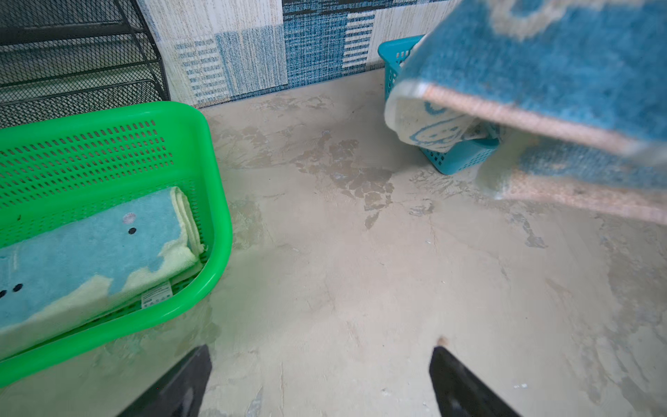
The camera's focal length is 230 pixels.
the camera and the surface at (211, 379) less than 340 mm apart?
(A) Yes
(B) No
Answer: A
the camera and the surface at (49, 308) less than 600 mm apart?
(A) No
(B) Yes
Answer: B
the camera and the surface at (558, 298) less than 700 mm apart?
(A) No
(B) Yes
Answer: B
